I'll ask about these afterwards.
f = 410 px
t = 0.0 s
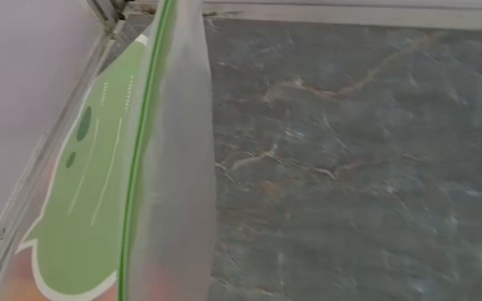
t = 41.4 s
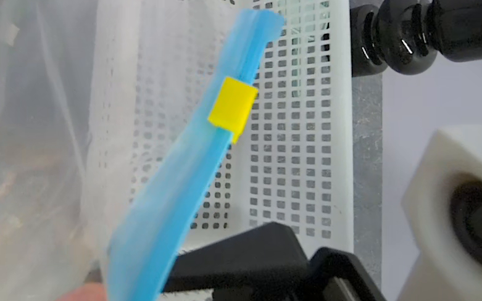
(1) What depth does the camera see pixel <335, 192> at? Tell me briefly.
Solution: I'd estimate 0.435 metres.
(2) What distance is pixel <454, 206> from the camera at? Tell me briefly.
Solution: About 0.103 metres.
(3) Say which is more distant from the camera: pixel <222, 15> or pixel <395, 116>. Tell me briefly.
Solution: Pixel <395, 116> sits farther back.
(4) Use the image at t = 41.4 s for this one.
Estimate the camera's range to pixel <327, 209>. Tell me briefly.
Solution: I'd say 0.441 metres.
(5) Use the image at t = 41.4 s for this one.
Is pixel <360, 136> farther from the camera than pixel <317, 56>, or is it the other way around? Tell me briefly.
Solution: Farther: pixel <360, 136>
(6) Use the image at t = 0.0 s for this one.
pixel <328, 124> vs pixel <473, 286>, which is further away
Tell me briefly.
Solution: That would be pixel <328, 124>.
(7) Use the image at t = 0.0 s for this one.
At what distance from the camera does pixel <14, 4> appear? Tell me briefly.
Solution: That's 0.411 metres.
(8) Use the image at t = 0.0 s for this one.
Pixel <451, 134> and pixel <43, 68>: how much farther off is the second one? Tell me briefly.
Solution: It's 0.123 metres farther away.
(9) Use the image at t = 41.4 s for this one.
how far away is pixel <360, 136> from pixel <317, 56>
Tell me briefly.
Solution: Around 0.276 metres, point to point.
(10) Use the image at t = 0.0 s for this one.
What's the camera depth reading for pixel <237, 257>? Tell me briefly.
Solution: Looks like 0.332 metres.
